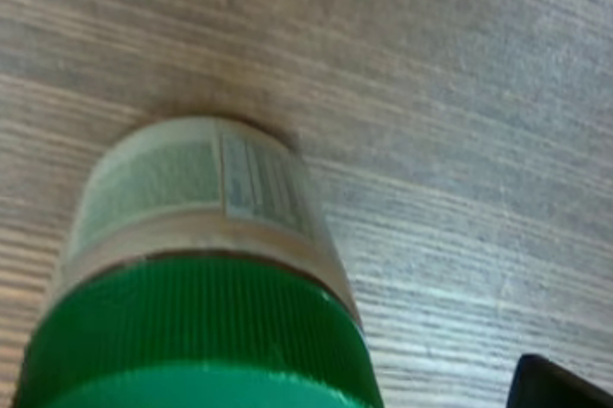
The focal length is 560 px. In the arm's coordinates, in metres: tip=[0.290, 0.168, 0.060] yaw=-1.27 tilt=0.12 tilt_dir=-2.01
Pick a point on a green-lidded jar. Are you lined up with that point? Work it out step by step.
Green-lidded jar: pixel (197, 382)
Going straight down, the gripper lands at: (238, 380)
Error right in the image ~ -0.007 m
Error up in the image ~ 0.016 m
Image right, in the arm's axes = (cos(yaw), sin(yaw)) = (cos(-1.27), sin(-1.27)) = (0.296, -0.955)
Image up, in the arm's axes = (-sin(yaw), cos(yaw)) = (0.955, 0.296)
Move = error right * image right + error up * image up = -0.007 * (0.296, -0.955) + 0.016 * (0.955, 0.296) = (0.013, 0.011) m
Target = tip + move = (0.290, 0.168) + (0.013, 0.011) = (0.303, 0.179) m
Length of the move = sqrt(0.013**2 + 0.011**2) = 0.017 m
Lined up (within 0.02 m)? 0.017 < 0.02, so yes
